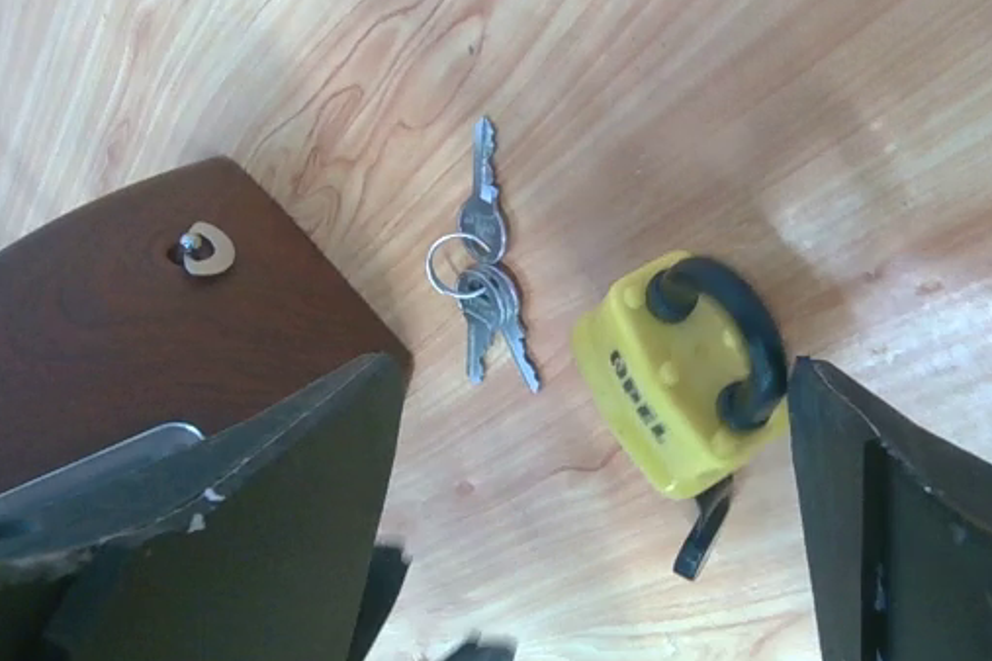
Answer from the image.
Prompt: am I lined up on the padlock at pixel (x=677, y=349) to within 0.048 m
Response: yes

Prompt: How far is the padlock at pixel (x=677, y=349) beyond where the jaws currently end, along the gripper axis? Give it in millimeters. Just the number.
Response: 17

